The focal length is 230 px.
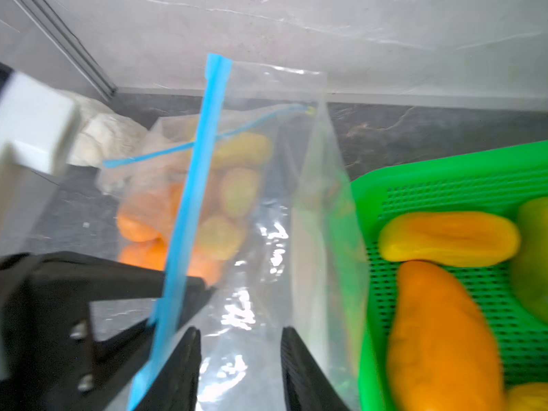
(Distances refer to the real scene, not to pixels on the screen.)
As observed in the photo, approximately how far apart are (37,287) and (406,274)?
309mm

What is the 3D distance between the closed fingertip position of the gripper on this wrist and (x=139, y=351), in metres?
0.06

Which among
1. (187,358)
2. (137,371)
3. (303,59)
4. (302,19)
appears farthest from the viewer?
(303,59)

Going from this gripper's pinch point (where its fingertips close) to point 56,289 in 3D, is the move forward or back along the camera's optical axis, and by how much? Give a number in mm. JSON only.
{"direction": "back", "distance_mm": 19}

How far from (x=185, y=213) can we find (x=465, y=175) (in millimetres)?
268

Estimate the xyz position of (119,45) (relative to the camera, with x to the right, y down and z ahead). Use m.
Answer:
(-0.345, -0.332, 0.470)

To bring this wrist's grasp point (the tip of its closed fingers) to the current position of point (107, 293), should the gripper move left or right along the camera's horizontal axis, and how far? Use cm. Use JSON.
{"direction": "left", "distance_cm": 6.0}

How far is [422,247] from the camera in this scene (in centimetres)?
27.0

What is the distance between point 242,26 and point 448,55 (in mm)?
305

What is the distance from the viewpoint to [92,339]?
0.09 m

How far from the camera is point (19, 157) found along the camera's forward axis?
0.07 metres

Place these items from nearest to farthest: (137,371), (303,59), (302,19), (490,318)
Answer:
(137,371), (490,318), (302,19), (303,59)

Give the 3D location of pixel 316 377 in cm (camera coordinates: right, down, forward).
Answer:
(1.2, 4.6, 6.8)

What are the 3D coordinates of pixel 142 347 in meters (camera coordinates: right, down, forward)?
(-0.065, 0.065, 0.105)

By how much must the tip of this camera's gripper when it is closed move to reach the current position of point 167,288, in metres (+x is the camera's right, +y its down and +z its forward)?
(-0.045, -0.009, 0.022)

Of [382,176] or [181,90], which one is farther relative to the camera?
[181,90]

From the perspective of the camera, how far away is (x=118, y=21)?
42.2 cm

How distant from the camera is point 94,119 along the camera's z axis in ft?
1.23

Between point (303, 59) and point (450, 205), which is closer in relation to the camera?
point (450, 205)

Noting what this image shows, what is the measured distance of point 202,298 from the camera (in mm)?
129

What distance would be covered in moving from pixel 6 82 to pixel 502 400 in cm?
35.6

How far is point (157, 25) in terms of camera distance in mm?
411

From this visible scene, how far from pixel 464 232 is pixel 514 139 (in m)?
0.19

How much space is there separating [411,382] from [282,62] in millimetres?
445

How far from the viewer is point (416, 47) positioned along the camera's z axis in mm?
355

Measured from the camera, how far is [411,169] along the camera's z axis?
251 millimetres

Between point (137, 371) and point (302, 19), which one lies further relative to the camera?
point (302, 19)
